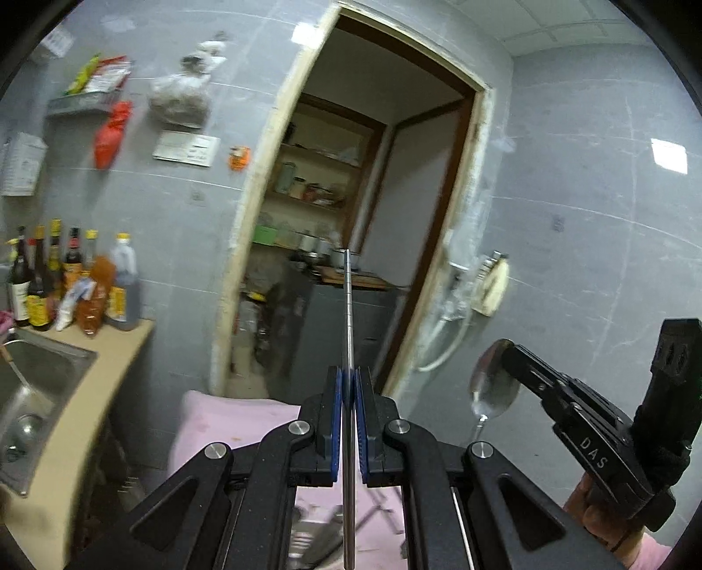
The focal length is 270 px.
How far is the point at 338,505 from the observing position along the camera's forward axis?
340 mm

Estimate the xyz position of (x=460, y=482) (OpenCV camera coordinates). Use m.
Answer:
(0.032, 0.050, 0.060)

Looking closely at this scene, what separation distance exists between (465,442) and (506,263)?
0.662m

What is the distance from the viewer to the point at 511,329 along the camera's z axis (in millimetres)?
772

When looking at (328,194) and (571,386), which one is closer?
(571,386)

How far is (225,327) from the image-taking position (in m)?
0.751

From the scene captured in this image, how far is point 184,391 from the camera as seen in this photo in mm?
752

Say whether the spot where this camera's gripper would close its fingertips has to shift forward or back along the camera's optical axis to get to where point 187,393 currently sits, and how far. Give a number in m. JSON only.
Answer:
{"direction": "forward", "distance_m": 0.358}

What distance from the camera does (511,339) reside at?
76.8 cm

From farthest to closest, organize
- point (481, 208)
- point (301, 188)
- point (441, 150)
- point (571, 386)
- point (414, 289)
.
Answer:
1. point (301, 188)
2. point (441, 150)
3. point (414, 289)
4. point (481, 208)
5. point (571, 386)

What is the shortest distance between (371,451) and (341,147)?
223.2 centimetres

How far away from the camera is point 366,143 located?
1.877 m

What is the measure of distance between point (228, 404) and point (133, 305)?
39.7 cm

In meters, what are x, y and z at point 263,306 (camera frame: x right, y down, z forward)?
(-0.582, 0.002, 1.817)

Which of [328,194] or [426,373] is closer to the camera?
[426,373]

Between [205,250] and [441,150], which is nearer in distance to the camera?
[205,250]

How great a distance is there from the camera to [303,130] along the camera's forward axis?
173.9 centimetres

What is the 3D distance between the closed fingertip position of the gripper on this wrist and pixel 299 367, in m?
1.206

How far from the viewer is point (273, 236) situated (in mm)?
1778

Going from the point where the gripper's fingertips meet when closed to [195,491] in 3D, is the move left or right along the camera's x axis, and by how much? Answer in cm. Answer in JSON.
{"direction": "left", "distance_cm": 3.8}

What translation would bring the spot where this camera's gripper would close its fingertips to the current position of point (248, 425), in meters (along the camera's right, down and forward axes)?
(-0.182, 0.184, 0.308)

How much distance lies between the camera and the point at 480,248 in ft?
3.087

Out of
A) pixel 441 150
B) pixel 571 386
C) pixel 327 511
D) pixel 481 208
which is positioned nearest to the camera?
pixel 571 386

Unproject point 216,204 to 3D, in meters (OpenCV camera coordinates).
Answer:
(-0.346, -0.267, 0.620)

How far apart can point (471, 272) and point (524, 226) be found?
0.263 metres

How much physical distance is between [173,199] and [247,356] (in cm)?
131.2

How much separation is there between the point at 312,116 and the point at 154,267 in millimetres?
1784
